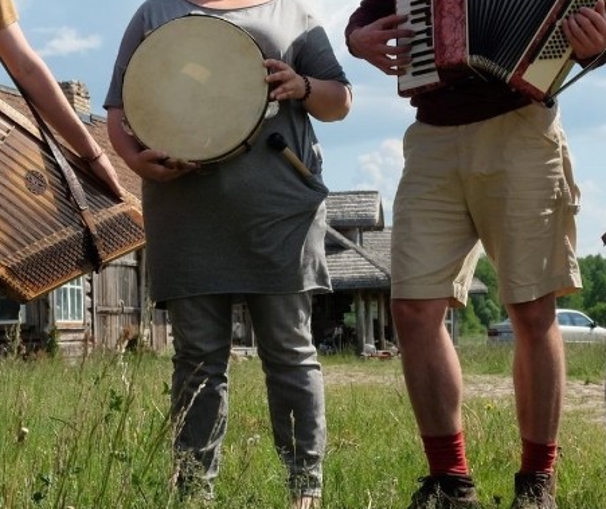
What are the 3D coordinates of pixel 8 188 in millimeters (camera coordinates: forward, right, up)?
(4509, -905, 203)

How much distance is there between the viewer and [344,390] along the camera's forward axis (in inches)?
476

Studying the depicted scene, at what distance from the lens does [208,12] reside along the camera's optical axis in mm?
4758

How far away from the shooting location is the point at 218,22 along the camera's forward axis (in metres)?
4.61

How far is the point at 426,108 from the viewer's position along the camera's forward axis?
482 centimetres

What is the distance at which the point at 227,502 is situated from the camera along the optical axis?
12.5 feet

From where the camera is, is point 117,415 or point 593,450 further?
point 593,450

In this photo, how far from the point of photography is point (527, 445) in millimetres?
4817

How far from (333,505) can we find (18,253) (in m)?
1.33

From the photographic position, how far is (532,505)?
466 centimetres

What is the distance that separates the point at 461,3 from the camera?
457 centimetres

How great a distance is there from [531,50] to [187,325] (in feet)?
4.58

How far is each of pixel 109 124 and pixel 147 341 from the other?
4.48 ft

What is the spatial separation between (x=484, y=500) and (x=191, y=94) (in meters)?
1.86

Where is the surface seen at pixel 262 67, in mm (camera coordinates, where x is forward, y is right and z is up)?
(4580, -127, 586)

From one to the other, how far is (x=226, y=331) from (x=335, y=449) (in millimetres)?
1678

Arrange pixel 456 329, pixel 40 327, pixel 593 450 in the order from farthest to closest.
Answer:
pixel 456 329, pixel 40 327, pixel 593 450

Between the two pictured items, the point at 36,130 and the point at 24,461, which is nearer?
the point at 24,461

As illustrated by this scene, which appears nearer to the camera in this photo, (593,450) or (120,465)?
(120,465)

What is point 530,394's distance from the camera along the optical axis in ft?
15.8

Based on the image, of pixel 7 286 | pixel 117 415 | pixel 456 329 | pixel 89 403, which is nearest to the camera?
pixel 89 403

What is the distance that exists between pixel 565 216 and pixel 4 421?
1945mm

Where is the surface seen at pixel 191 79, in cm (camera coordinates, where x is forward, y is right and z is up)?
(462, -35, 55)
